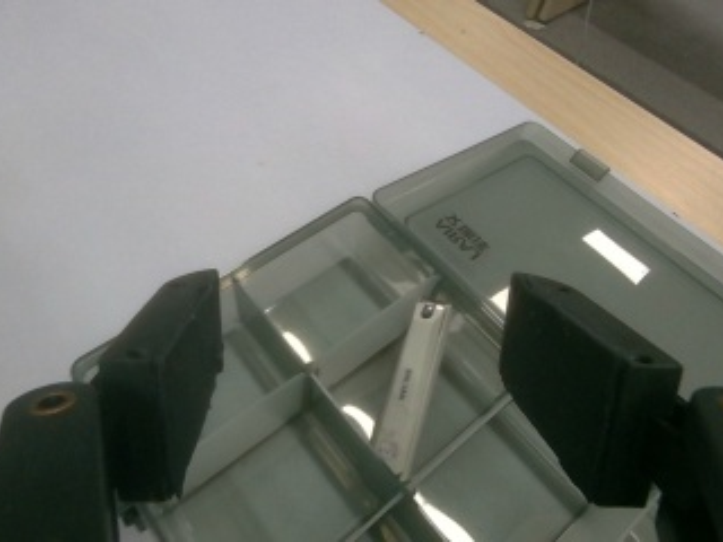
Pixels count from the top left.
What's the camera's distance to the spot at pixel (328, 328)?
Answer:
21.8 centimetres.
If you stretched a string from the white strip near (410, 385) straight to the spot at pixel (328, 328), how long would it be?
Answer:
5.3 centimetres.
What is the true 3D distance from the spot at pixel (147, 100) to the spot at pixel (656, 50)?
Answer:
175.4 centimetres.
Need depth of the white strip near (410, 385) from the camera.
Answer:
17.9 centimetres.
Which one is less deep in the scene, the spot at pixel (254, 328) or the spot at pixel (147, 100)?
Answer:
The spot at pixel (254, 328).
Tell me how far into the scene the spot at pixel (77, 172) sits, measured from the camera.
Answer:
24.9 centimetres.
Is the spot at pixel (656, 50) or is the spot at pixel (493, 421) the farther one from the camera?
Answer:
The spot at pixel (656, 50).
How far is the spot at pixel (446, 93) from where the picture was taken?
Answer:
31.7 centimetres.
